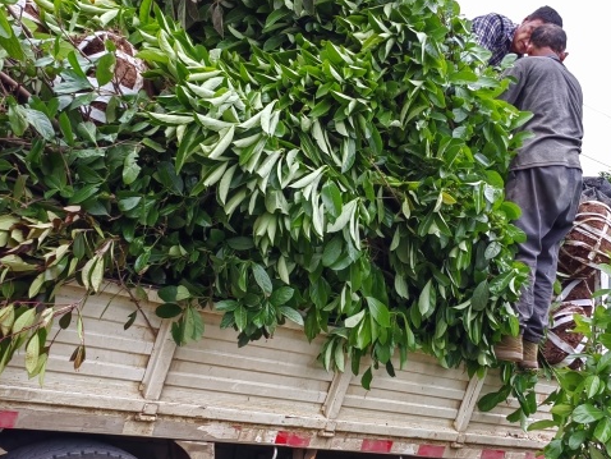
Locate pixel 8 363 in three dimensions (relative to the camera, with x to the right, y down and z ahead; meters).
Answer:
(-1.08, 0.50, 2.65)

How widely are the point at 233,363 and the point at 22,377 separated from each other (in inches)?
33.3

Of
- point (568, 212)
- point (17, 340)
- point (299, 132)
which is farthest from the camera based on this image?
point (568, 212)

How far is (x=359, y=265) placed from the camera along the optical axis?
309 centimetres

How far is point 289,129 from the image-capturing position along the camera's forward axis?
295cm

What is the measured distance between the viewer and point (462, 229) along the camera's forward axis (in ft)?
10.8

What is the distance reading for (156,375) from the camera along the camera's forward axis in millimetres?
2957

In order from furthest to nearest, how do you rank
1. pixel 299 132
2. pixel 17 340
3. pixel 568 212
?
pixel 568 212 > pixel 299 132 > pixel 17 340

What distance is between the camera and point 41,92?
272 centimetres

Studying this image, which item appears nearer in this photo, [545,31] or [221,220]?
[221,220]

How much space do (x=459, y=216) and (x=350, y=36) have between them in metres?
0.99

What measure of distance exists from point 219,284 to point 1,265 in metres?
0.79

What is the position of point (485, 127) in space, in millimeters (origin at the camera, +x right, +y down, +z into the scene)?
(931, -529, 3577)

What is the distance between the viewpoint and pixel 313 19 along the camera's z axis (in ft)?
11.5

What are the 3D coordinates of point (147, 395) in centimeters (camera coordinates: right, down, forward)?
(-66, 70, 296)

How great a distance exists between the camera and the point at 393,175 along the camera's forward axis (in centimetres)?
329

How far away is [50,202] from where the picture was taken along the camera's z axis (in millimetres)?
2655

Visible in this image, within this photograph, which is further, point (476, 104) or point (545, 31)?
point (545, 31)

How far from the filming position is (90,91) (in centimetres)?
277

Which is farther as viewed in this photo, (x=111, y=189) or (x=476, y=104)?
(x=476, y=104)

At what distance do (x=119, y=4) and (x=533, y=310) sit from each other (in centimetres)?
266

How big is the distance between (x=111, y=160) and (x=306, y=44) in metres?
1.08

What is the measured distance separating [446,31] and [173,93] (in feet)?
4.69
